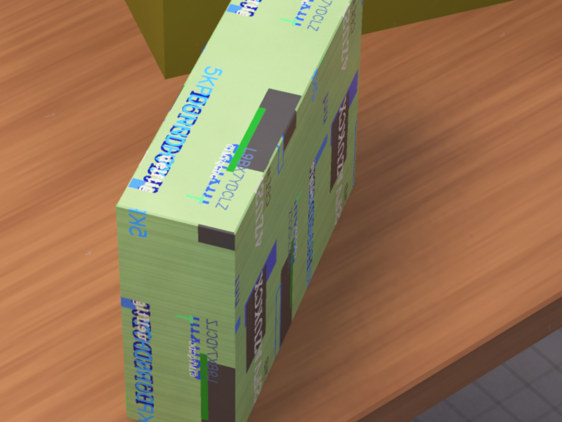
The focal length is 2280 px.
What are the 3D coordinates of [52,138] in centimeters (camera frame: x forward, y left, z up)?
(129.9, 13.0, 4.1)

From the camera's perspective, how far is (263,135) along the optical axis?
1.080 m

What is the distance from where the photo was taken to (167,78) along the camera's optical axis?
133.8 centimetres

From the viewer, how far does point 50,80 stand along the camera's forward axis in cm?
133.5

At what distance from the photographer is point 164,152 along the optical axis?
1071 mm

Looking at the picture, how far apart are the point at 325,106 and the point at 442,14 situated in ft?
0.815

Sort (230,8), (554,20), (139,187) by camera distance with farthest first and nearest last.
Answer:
(554,20) → (230,8) → (139,187)

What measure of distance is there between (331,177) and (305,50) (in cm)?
10.5

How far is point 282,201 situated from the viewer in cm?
110.9

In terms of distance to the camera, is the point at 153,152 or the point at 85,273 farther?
the point at 85,273

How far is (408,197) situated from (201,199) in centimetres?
24.4

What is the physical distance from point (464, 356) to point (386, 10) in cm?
26.7

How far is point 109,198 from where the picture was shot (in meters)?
1.263

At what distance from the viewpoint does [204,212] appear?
1.042m

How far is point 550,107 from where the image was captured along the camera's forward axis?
132.3 centimetres

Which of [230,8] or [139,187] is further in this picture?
[230,8]

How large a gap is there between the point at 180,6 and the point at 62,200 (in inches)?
5.32

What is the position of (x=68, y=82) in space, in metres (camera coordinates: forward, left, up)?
(1.334, 0.124, 0.075)

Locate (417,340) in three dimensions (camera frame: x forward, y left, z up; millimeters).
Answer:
(1188, -71, -68)

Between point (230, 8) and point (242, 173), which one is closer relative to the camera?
point (242, 173)

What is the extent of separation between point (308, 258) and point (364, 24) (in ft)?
0.716

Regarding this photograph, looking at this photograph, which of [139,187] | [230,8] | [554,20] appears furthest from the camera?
[554,20]

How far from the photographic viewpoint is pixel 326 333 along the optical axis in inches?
46.88
